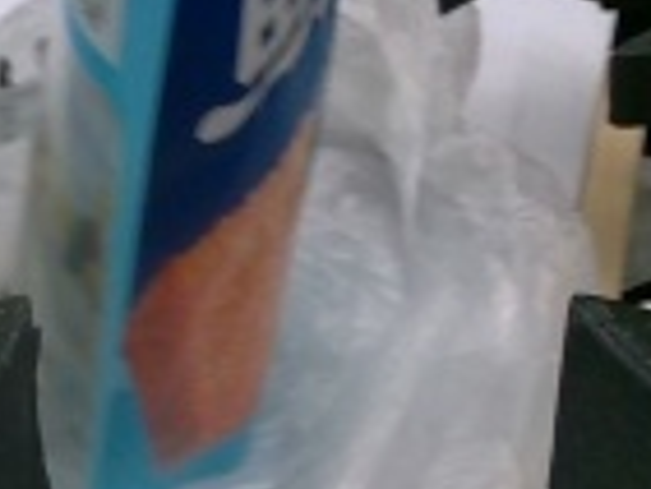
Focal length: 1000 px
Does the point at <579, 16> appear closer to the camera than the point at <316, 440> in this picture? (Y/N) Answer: N
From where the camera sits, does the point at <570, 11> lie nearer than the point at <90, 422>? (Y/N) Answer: N
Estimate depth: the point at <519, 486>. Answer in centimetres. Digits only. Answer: 29.4
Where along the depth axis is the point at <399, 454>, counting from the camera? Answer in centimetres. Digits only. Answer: 28.8
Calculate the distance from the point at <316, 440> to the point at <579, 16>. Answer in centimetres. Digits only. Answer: 32.6
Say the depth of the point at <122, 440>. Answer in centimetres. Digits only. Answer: 20.6
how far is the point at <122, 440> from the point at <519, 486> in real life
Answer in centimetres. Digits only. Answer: 13.5
